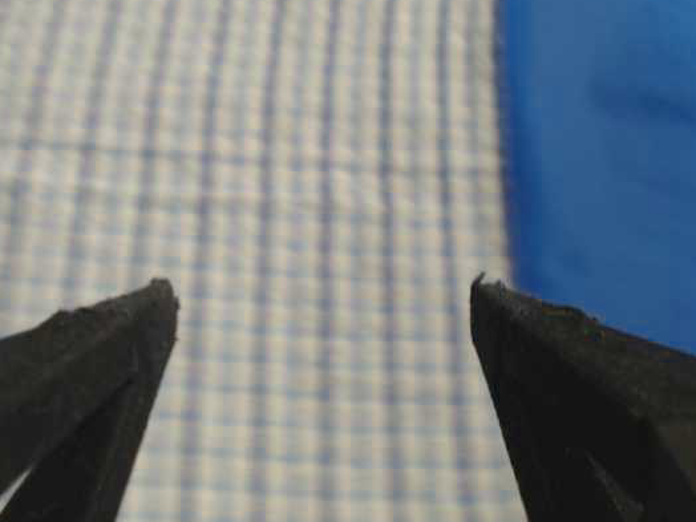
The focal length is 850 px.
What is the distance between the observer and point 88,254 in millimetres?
348

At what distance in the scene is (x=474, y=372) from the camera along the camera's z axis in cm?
33.9

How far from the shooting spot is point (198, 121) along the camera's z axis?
0.380 meters

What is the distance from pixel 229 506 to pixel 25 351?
0.223 m

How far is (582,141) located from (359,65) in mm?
109

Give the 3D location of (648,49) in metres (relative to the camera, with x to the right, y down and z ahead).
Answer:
(0.147, -0.103, 0.420)

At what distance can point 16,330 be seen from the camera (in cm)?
33.2

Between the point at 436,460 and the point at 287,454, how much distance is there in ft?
0.186

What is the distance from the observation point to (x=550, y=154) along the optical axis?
387mm

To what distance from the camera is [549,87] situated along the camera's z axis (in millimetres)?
405

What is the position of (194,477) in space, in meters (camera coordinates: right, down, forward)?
(-0.057, 0.081, 0.314)

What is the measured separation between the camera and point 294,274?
35.2 centimetres

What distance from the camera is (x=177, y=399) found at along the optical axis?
0.326m

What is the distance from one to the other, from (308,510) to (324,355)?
2.40 inches

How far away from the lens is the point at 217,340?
33.7 cm

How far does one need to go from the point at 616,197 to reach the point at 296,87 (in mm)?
153

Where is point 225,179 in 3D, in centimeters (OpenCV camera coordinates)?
(-5.4, -3.5, 36.8)

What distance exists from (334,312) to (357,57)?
13.1 cm
